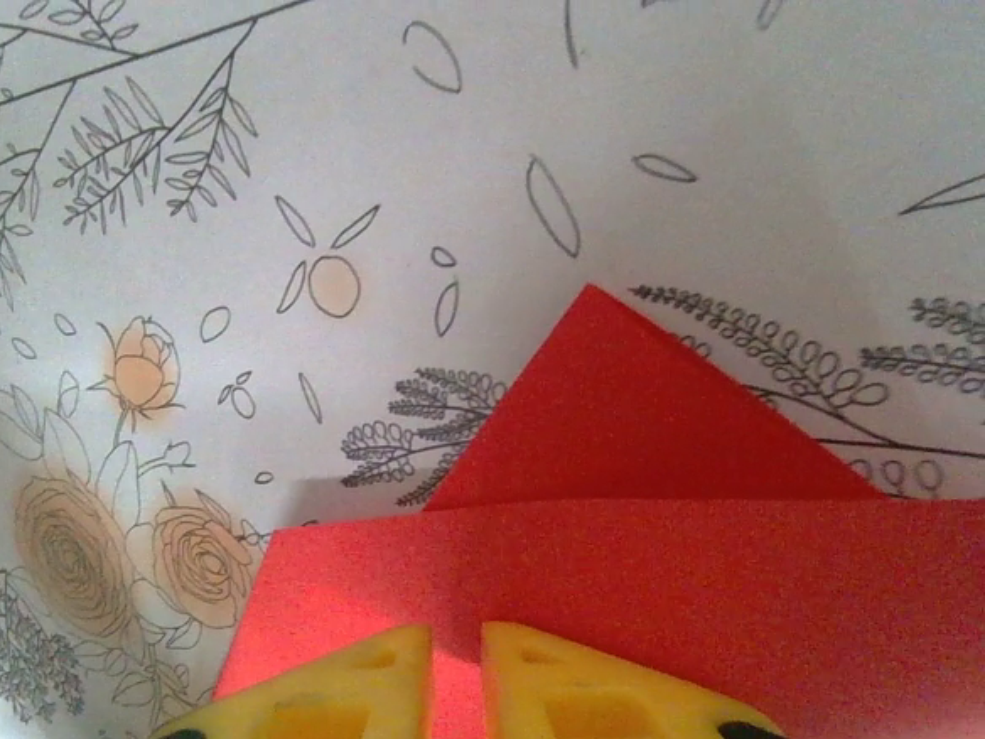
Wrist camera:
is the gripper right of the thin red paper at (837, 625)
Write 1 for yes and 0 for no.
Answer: 0
